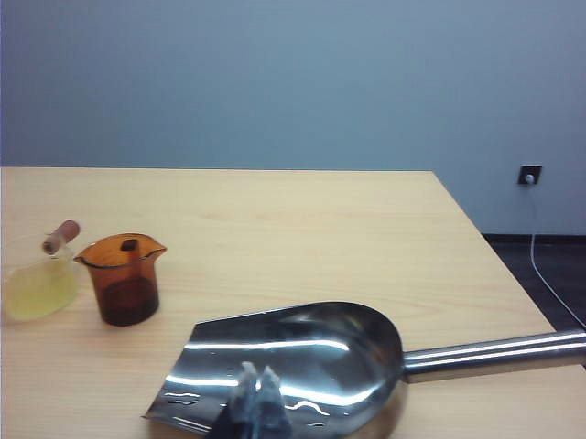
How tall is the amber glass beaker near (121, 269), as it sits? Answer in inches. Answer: 2.4 inches
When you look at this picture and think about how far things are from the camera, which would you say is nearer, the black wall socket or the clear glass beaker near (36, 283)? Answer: The clear glass beaker
